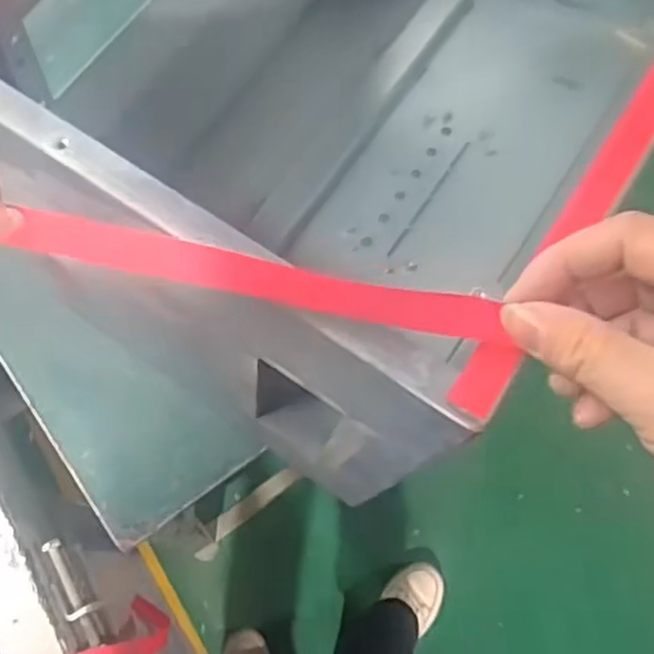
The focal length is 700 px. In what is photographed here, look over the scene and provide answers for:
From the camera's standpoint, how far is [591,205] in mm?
296

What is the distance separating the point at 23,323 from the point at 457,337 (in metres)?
0.42

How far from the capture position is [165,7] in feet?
1.52

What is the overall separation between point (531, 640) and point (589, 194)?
1.19 m

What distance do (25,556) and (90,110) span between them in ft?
1.08

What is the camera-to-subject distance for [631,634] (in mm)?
1211

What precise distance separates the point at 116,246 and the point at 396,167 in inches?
17.66

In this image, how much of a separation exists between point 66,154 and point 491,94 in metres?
0.51

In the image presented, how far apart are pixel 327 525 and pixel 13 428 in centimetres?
74.2

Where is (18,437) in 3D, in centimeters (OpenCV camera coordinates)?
(-28.1, 10.0, 60.7)

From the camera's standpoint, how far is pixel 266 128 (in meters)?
0.64

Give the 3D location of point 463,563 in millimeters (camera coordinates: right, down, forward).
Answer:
(245, 442, 1360)

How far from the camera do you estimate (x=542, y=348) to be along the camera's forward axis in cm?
23.1

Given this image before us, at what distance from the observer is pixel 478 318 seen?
26.1 centimetres

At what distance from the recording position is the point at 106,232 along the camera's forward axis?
24.3 centimetres

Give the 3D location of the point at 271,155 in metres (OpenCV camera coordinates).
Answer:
(-0.053, -0.156, 0.639)

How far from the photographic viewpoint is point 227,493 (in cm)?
124.7

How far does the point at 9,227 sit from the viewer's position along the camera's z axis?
0.24m
